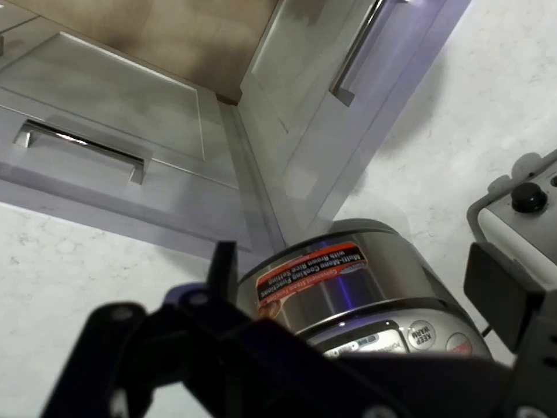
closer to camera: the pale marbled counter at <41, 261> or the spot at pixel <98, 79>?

the pale marbled counter at <41, 261>

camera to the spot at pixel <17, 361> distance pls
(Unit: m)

0.453 meters

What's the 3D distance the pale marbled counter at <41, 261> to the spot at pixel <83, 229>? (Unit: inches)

2.1 inches

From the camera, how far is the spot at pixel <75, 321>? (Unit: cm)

44.2 centimeters

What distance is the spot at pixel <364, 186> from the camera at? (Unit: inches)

16.9 inches

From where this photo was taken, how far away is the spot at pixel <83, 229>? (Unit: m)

0.393 meters

